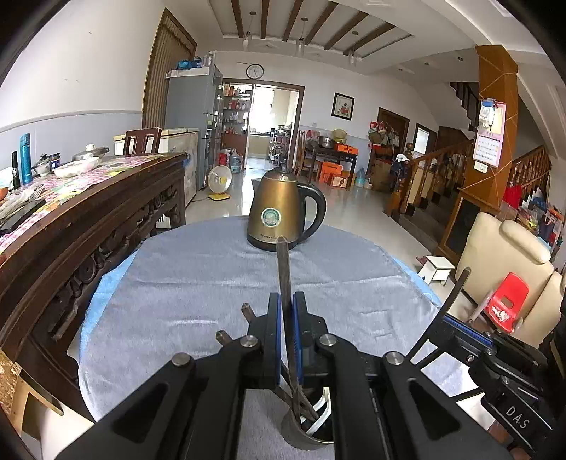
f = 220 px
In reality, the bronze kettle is 8.1 inches wide.
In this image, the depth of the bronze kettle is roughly 22.3 inches.
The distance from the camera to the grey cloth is 17.0 inches.
